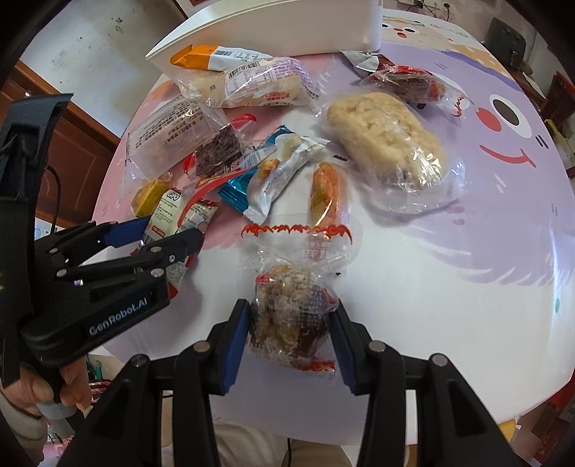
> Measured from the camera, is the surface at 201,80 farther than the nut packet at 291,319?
Yes.
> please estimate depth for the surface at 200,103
5.9 inches.
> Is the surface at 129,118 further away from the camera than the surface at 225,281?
Yes.
